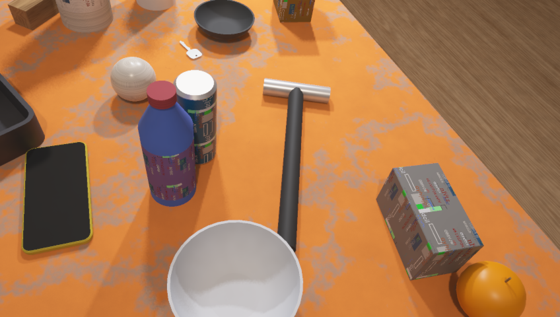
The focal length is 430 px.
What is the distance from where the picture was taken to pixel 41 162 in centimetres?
57.5

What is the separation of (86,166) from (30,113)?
0.102 meters

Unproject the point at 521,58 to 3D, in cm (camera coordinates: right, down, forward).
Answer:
(135.9, -56.3, 242.3)

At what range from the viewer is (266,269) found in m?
0.514

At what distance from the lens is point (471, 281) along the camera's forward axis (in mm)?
493

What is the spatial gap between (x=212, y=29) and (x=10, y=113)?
1.208 feet

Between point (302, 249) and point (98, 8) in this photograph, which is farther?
point (98, 8)

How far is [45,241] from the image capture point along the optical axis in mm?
507

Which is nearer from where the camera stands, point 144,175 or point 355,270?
point 355,270

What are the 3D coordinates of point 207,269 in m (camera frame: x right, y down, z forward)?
(-0.086, 0.131, 0.507)

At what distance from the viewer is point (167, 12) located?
2.724 ft

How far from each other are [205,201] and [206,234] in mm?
87

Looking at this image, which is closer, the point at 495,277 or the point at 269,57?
the point at 495,277

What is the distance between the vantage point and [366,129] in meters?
0.699

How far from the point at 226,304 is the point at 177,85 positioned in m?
0.263

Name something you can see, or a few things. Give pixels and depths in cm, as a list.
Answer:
- can [200,109]: 52.6 cm
- bottle [168,146]: 47.2 cm
- ball [132,78]: 62.6 cm
- bowl [224,18]: 83.2 cm

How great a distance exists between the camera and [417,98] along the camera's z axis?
0.763 m

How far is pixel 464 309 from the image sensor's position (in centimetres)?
50.2
